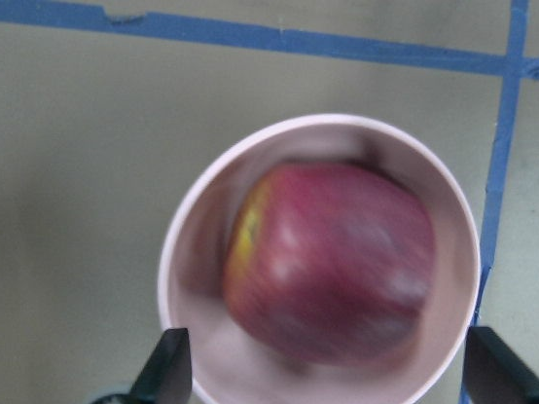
1. The apple — how wide is it in reality?
A. 250 mm
B. 110 mm
C. 166 mm
D. 73 mm
D
2. Please compute the straight-line distance between the apple @ column 327, row 275 and the small deep pink bowl @ column 275, row 398.
A. 92 mm
B. 64 mm
B
